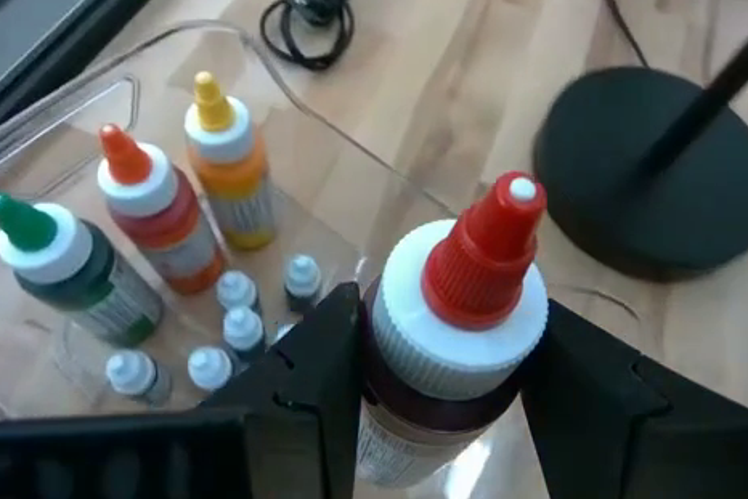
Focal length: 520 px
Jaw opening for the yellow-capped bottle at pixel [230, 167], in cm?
~3.1cm.
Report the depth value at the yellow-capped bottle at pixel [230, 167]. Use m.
~0.225m.
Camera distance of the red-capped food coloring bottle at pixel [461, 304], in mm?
~78mm.
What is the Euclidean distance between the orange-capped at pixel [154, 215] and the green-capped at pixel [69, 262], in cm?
~3.4cm.
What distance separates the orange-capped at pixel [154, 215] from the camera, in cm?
~20.9cm.
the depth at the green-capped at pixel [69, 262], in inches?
~7.5in.
